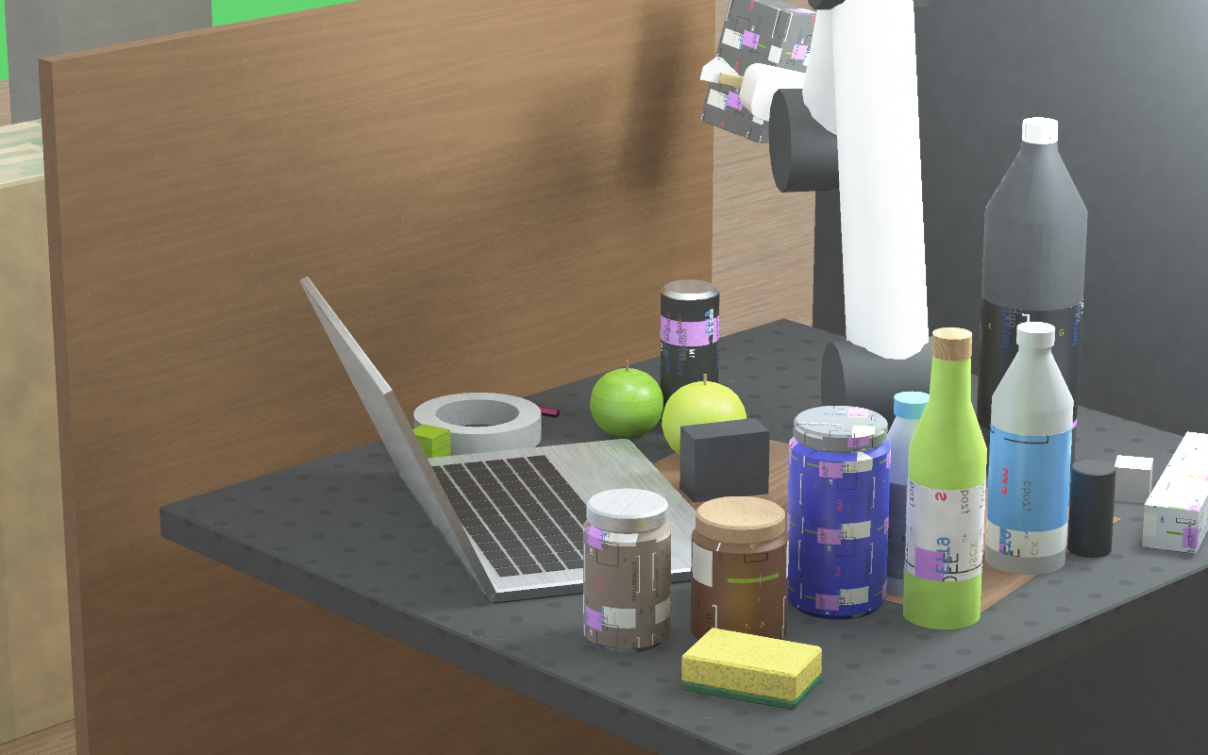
distance from the jar seen at (627, 570) to the bottle seen at (1031, 266) is roughly 0.54 metres
The range from the camera to the spot at (1105, 661) is 3.08 metres.
The estimated depth of the jar seen at (627, 570) from the camera is 2.38 metres.
Seen from the camera, the laptop seen at (509, 492) lies at a depth of 2.70 metres.
The range from the camera to the bottle seen at (1031, 266) is 2.71 metres.
Of the spot at (996, 696) and the spot at (14, 506), the one farther from the camera is the spot at (14, 506).
